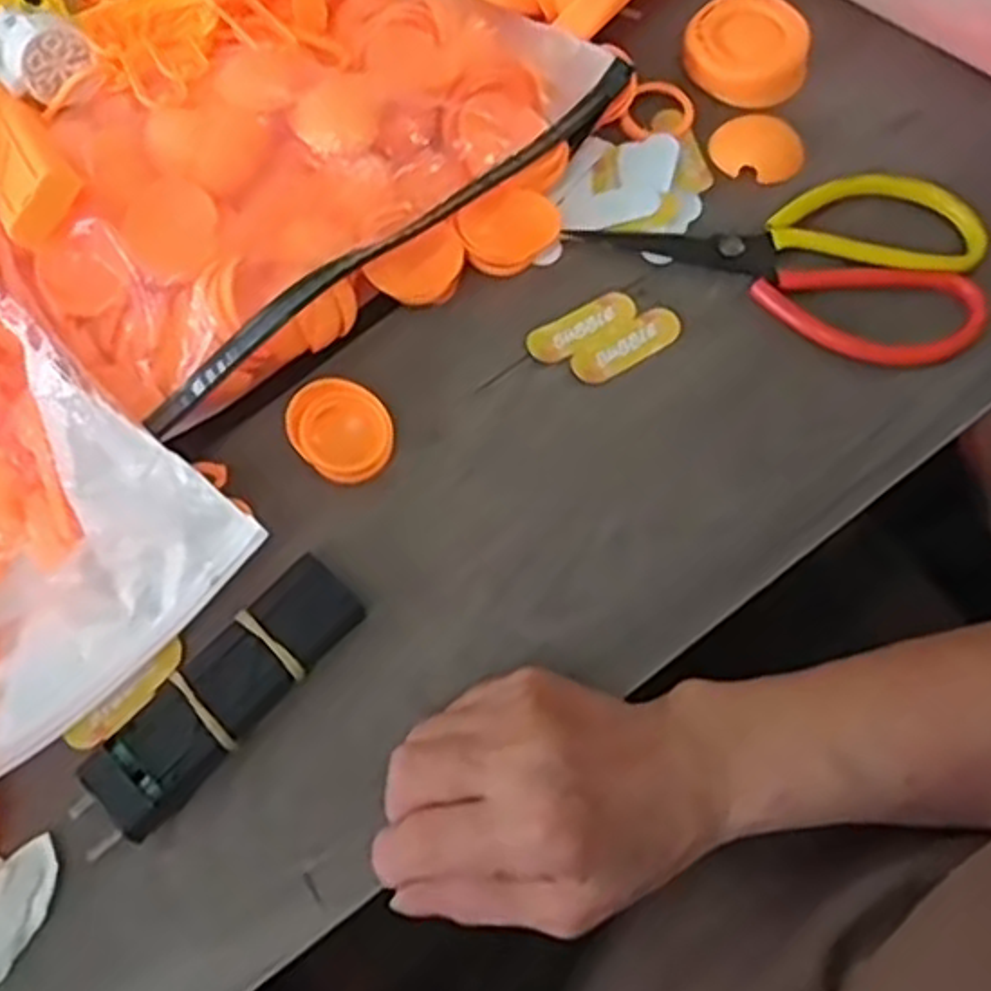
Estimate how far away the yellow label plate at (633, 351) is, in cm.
43.1
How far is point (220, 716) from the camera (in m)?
0.351
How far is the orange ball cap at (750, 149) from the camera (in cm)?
47.1
